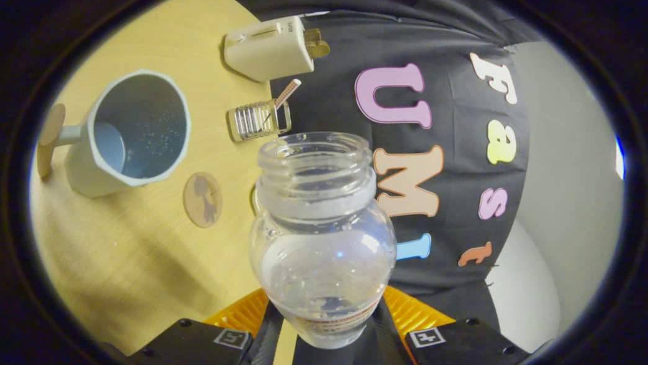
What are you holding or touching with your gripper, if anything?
I have a clear, open-topped jar with a threaded neck between my gripper's fingers.
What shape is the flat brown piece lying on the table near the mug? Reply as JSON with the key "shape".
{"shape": "round"}
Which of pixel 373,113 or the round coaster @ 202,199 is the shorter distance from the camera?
round coaster @ 202,199
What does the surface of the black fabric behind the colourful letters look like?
Plain with creases and folds
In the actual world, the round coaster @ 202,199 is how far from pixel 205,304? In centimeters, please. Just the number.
17.1
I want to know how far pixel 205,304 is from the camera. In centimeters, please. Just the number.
19.0
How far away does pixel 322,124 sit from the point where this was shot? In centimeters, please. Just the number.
76.4
